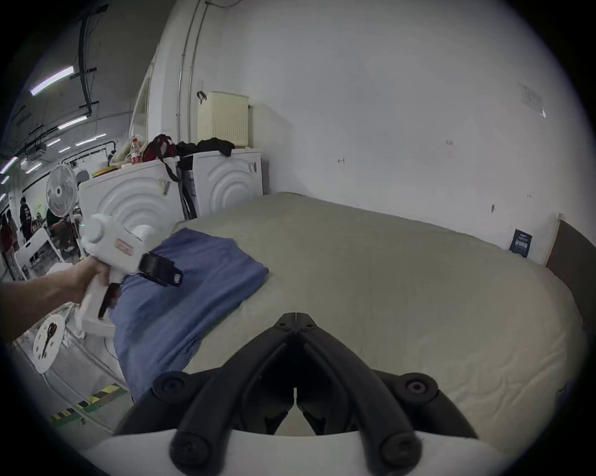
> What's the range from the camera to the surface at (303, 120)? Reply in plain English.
The distance from the camera to the surface at (303, 120) comes out to 106 cm.
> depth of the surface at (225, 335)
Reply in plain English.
Looking through the camera, the surface at (225, 335) is about 26 cm away.
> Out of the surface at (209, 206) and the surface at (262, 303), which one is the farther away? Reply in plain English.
As for the surface at (209, 206) and the surface at (262, 303), the farther away is the surface at (209, 206).
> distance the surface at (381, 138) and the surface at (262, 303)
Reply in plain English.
distance from the surface at (381, 138) to the surface at (262, 303) is roughly 101 cm
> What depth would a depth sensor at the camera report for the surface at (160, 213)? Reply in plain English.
From the viewpoint of this photo, the surface at (160, 213) is 72 cm away.
